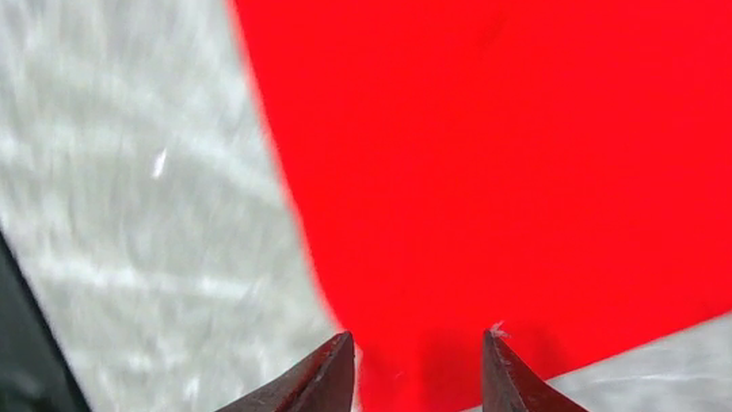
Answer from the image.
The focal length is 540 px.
Q: How much more forward travel do the fingers need to be level with the red cloth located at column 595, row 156?
Options: 64 millimetres | 38 millimetres
A: 64 millimetres
Q: What's the left-right separation from the fingertips to the red cloth?
Options: right: 59 millimetres | left: 59 millimetres
A: right: 59 millimetres
